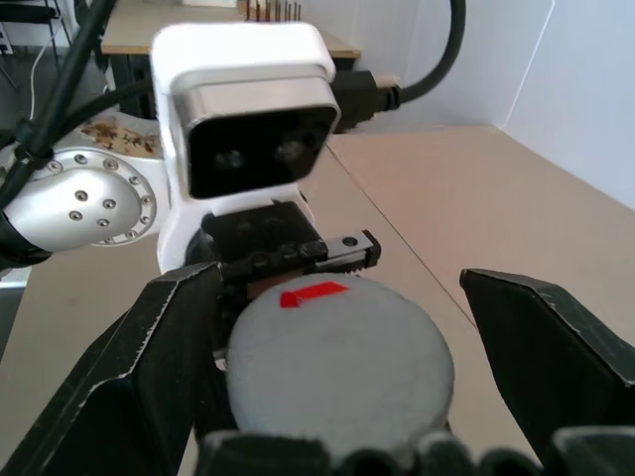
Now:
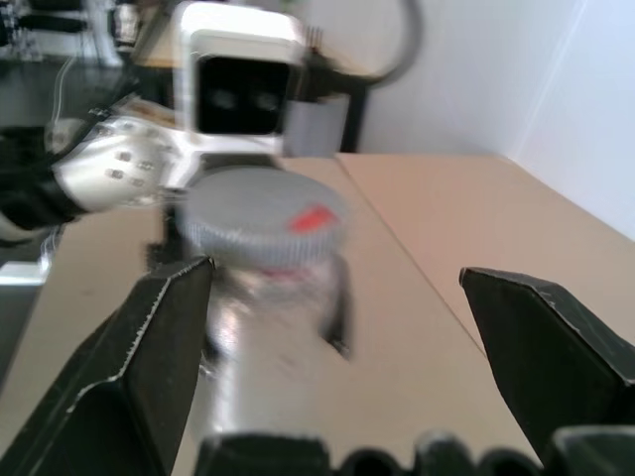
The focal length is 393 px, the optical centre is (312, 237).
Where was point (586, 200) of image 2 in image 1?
[584, 172]
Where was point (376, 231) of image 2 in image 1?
[369, 221]
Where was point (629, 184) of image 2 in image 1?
[629, 153]
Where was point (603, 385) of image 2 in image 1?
on the gripper
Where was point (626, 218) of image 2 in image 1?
[626, 189]
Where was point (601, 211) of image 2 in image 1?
[600, 182]
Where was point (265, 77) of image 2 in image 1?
moved
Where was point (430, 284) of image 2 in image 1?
[428, 276]
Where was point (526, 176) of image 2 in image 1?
[521, 149]
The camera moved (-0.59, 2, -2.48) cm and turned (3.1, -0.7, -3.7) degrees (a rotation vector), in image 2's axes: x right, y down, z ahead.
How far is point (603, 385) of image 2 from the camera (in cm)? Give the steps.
Match in image 1: it moves with the camera, so can't triangulate
Depth ≈ 6.0 cm
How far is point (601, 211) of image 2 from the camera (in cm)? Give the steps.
Match in image 1: (600, 182)
Lens distortion: small
With the camera's turn undone = (600, 182) rotated by (-3.1, 0.7, 3.7) degrees = (608, 222)
Disparity in y = 222 - 211 = 11 px
Pixels from centre = 222 - 237 = -15 px
Depth = (focal length * move down - pixels from centre * move ahead) / disparity = (393 * 2 - (-15) * (-2.48)) / 11 = (786 - 37.2) / 11 = 748.8 / 11 = 68.1 cm
